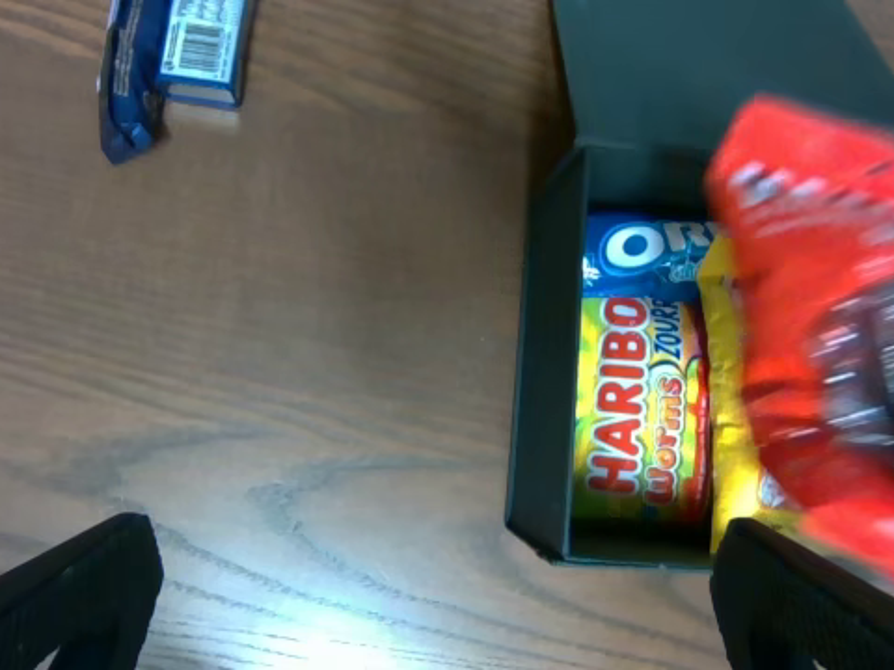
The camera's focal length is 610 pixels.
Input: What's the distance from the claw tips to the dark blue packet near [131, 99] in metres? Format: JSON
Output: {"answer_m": 0.29}
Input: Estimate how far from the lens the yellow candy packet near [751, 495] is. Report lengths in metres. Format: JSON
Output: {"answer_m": 0.29}
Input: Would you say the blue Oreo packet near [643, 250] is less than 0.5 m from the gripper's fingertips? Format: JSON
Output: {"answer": true}
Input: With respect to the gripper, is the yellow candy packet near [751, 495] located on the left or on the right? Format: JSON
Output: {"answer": "right"}
